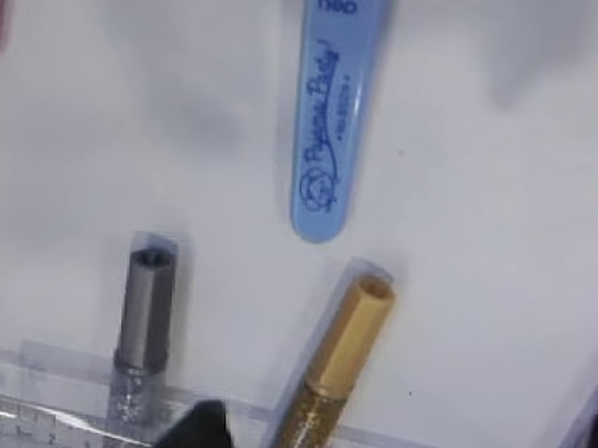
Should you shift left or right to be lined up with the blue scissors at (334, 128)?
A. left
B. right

A.

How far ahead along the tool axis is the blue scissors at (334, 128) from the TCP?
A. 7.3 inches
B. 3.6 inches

B.

